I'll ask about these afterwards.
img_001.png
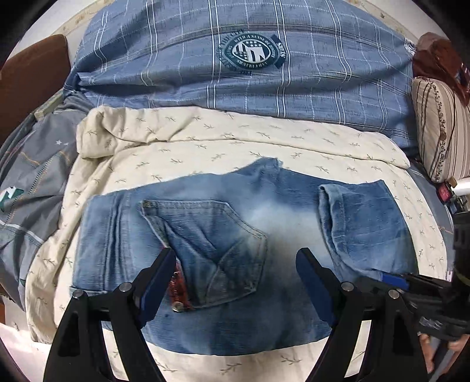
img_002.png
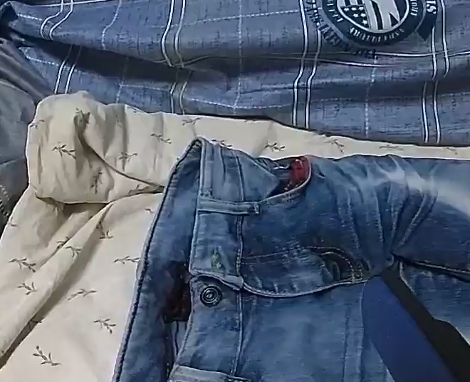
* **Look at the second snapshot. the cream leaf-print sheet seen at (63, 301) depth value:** 356 millimetres
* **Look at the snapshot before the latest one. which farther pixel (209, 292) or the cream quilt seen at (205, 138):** the cream quilt seen at (205, 138)
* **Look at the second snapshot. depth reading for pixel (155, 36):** 465 millimetres
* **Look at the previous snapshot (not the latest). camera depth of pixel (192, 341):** 119 millimetres
